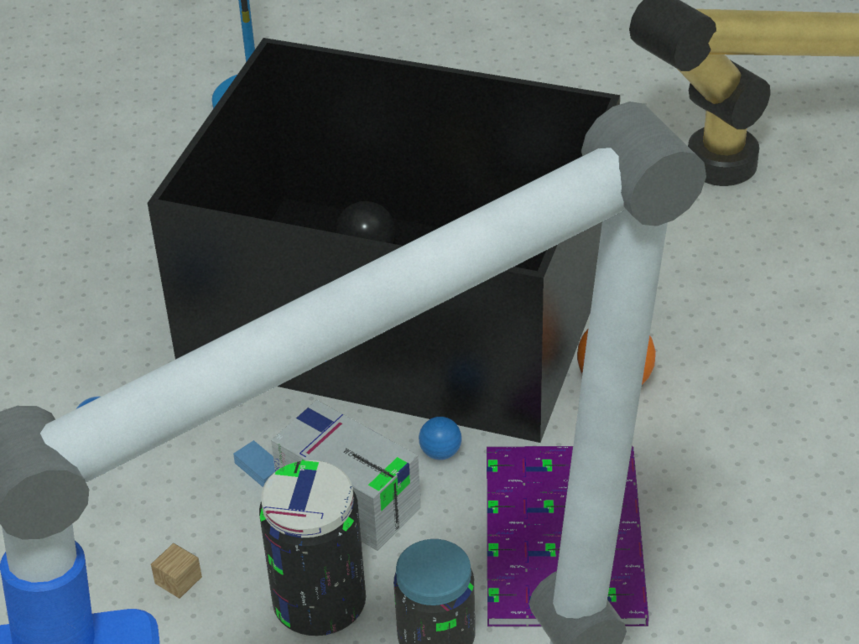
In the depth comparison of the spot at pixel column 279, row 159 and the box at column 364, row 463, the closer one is the box at column 364, row 463.
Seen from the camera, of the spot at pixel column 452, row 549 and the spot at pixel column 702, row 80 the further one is the spot at pixel column 702, row 80.
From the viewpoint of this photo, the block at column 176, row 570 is 1.6 metres away.
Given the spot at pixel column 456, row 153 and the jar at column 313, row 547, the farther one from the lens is the spot at pixel column 456, row 153.
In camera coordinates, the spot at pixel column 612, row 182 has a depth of 1.0 metres.
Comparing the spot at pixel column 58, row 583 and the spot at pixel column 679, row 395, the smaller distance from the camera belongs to the spot at pixel column 58, row 583.
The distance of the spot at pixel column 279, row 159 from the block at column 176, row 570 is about 0.6 metres.
